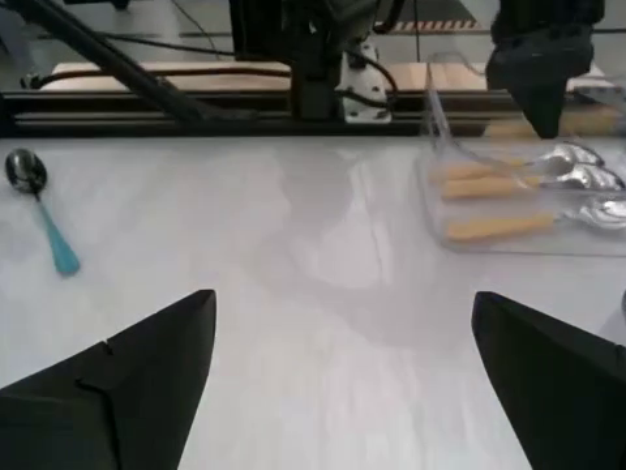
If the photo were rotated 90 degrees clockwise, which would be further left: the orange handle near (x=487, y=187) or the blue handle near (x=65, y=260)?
The blue handle.
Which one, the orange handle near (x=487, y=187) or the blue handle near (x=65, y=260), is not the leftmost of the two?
The orange handle.
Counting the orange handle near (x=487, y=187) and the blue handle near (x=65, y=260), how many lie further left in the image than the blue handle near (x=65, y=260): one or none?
None.
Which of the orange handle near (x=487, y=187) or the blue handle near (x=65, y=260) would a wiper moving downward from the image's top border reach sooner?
The orange handle.
